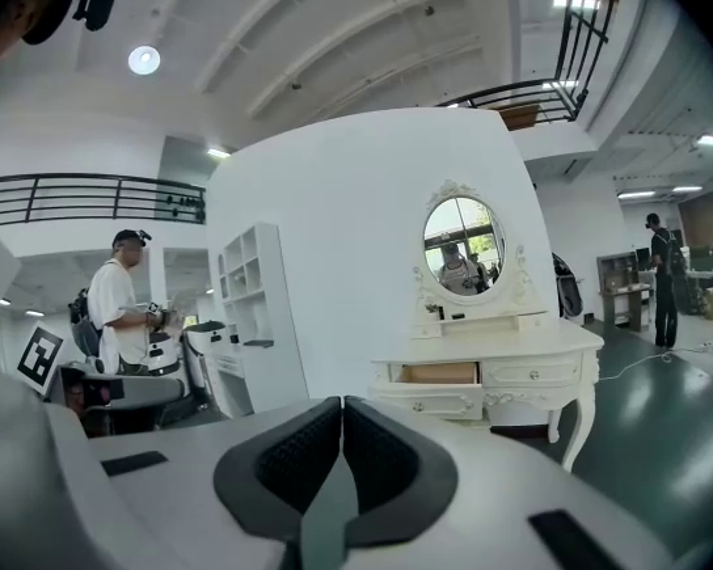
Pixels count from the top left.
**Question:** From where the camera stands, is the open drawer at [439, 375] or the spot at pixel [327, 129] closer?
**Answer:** The open drawer at [439, 375]

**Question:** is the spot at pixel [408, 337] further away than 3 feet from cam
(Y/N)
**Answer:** Y

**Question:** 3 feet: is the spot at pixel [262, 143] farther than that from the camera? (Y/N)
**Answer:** Y

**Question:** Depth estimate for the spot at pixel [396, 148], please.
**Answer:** 4.0 feet

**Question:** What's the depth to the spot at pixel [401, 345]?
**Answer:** 3.4 feet

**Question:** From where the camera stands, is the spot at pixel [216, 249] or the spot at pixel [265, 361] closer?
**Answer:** The spot at pixel [265, 361]

